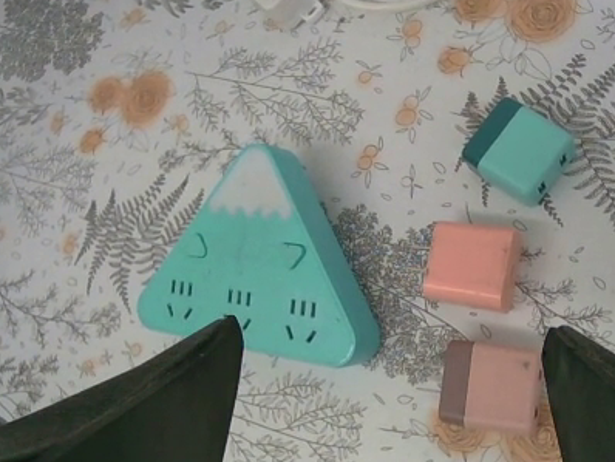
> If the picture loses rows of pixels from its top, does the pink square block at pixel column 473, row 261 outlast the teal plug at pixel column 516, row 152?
yes
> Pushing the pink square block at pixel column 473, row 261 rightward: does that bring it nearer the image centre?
no
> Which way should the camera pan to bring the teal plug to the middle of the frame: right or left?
right
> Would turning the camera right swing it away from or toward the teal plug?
toward
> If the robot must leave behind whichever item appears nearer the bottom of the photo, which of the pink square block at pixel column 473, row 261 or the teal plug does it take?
the teal plug
